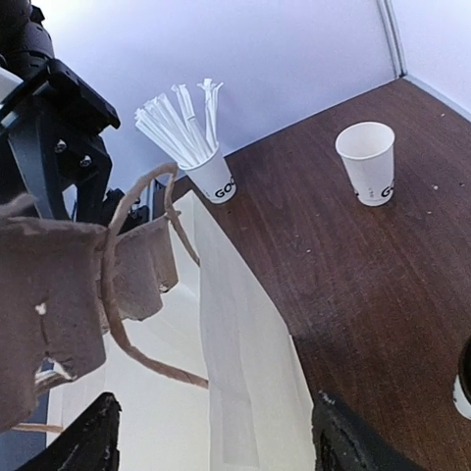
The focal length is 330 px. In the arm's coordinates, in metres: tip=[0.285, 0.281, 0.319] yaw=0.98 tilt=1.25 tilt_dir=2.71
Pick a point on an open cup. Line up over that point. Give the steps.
Open cup: at (365, 162)
Spot straight below the gripper: (337, 464)
Error right in the picture ≈ 0.137 m
Error up in the picture ≈ 0.339 m
Picture right, in the arm's axes = (cos(yaw), sin(yaw)) = (cos(0.98), sin(0.98)) = (0.557, 0.830)
Picture up, in the arm's axes = (-sin(yaw), cos(yaw)) = (-0.830, 0.557)
Move = error right · picture right + error up · picture up = 0.137 · (0.557, 0.830) + 0.339 · (-0.830, 0.557) = (-0.205, 0.303) m
Target = tip + move = (0.285, 0.281) + (-0.205, 0.303) = (0.080, 0.584) m
Distance to move = √((-0.205)² + 0.303²) = 0.366 m
Lined up before the move (within 0.02 m)? 0.366 ≥ 0.02, so no
